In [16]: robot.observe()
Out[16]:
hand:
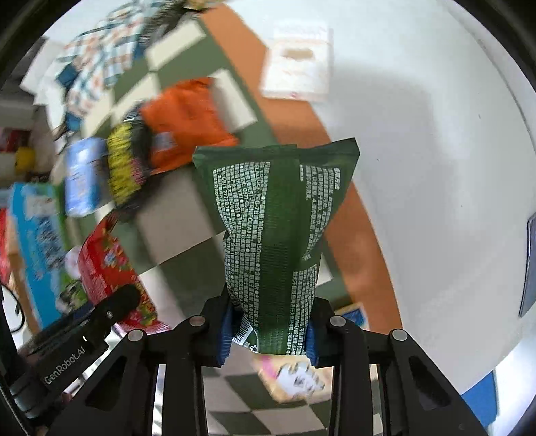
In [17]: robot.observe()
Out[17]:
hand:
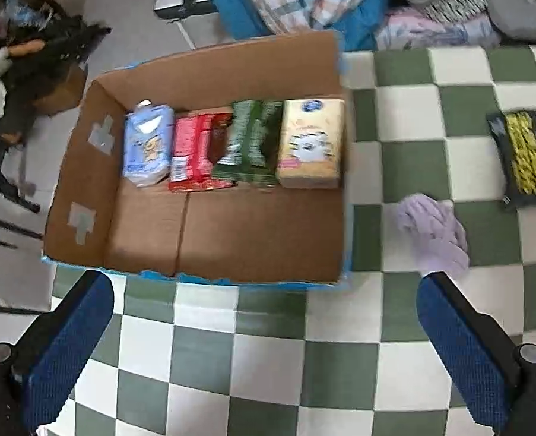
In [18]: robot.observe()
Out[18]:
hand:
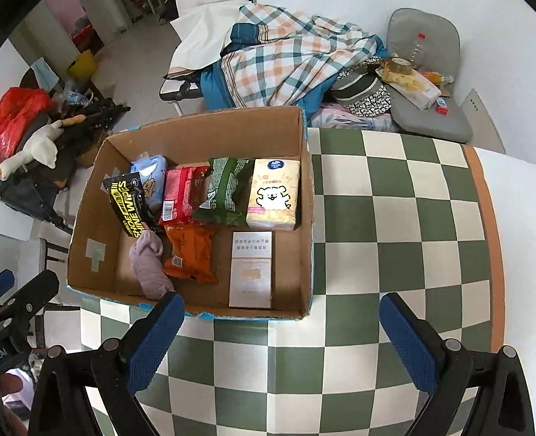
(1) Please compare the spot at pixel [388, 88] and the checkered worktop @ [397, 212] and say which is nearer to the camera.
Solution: the checkered worktop @ [397, 212]
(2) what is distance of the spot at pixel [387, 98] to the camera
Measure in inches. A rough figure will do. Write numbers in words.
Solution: thirty-one inches
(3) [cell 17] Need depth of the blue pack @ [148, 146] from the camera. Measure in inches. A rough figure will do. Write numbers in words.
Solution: eighteen inches
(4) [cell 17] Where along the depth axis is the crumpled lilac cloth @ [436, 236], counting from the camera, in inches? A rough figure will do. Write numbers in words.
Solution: thirteen inches
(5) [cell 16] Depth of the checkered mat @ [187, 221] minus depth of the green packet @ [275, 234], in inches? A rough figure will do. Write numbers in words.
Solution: four inches
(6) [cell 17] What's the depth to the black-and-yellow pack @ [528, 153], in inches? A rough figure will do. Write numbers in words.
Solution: thirteen inches
